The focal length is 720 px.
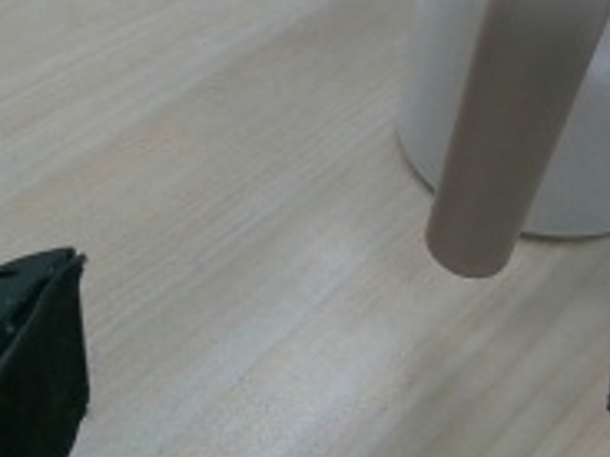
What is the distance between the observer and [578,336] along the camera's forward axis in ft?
0.553

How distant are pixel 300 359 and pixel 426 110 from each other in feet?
0.235

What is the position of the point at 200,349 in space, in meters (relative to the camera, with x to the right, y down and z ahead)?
(-0.024, 0.028, 0.164)

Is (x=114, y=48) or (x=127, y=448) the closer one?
(x=127, y=448)

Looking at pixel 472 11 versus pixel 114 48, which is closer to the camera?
pixel 472 11

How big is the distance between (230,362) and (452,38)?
0.292ft

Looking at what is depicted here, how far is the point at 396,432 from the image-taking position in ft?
0.500

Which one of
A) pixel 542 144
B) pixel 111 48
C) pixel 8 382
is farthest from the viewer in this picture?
pixel 111 48

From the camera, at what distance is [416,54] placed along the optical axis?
0.609 ft

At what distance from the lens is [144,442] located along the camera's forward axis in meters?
0.149

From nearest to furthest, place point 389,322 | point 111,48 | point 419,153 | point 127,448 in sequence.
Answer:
point 127,448, point 389,322, point 419,153, point 111,48

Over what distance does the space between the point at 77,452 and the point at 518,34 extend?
0.380 feet

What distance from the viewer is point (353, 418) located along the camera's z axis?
6.07 inches

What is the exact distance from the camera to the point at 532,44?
0.112m

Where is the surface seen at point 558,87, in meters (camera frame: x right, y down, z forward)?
(0.041, -0.023, 0.116)

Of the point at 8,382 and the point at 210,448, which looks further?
the point at 210,448

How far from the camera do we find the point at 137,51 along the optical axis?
0.233 metres

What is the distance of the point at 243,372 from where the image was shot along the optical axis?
160 millimetres

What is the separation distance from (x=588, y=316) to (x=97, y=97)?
0.495 feet

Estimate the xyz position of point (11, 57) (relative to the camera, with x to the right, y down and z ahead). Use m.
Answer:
(-0.094, -0.055, 0.229)

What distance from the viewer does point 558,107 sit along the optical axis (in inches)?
4.65

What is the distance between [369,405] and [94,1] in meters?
0.175

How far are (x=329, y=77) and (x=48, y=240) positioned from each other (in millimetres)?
99
